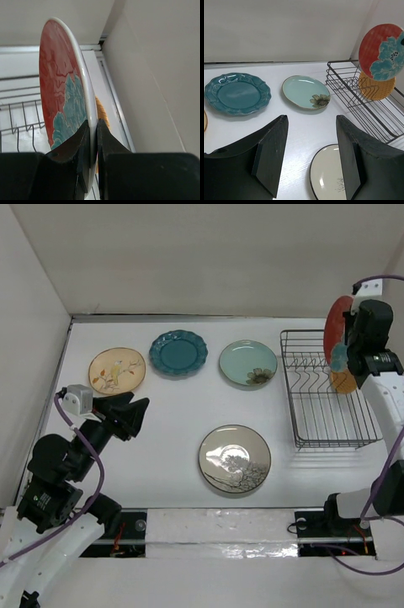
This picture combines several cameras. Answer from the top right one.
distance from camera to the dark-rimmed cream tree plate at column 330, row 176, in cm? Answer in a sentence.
From the lens, the dark-rimmed cream tree plate at column 330, row 176 is about 48 centimeters away.
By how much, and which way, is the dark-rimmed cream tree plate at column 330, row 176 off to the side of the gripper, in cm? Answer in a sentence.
Compared with the fingertips, the dark-rimmed cream tree plate at column 330, row 176 sits off to the side by 4 centimeters to the right.
